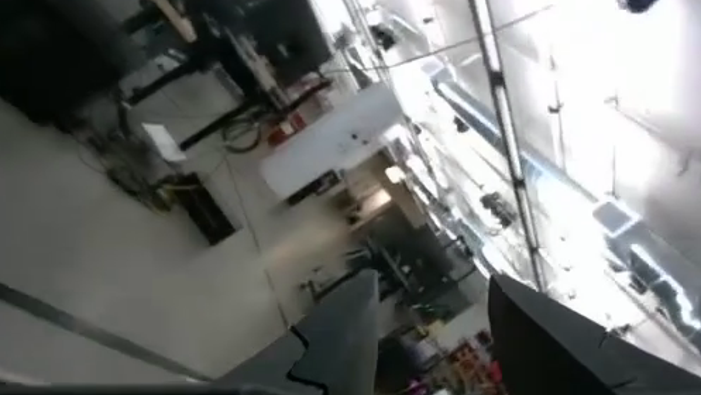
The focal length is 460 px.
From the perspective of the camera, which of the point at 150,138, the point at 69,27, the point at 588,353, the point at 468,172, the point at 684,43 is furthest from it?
the point at 468,172

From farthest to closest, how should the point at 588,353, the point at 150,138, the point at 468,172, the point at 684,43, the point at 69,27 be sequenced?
the point at 468,172 > the point at 150,138 > the point at 69,27 > the point at 684,43 > the point at 588,353

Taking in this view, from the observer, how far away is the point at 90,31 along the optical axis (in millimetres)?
2355

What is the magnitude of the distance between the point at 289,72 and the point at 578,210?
2.300 m

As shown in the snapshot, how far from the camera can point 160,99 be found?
3.032 m

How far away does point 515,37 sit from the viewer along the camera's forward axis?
2.954m

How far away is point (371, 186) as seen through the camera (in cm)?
445.8

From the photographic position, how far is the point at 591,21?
7.703ft

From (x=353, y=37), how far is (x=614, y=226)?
9.192 ft

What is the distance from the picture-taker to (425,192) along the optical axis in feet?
15.023

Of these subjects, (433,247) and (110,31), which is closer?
(110,31)

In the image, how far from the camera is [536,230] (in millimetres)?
3833

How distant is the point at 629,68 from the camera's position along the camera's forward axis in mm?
2292

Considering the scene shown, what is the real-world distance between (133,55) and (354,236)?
7.826ft

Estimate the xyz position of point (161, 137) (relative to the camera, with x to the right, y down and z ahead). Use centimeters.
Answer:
(-117.6, -37.4, 299.2)

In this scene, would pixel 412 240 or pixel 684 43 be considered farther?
pixel 412 240

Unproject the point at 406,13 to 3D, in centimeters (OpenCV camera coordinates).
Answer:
(48.4, -155.1, 386.5)

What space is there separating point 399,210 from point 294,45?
6.641 feet

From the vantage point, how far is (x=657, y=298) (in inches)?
114.42

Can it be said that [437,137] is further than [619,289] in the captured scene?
Yes

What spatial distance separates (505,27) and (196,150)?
7.471ft

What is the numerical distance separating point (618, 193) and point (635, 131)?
598 mm

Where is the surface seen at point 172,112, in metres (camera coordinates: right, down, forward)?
(-1.146, -0.553, 3.103)
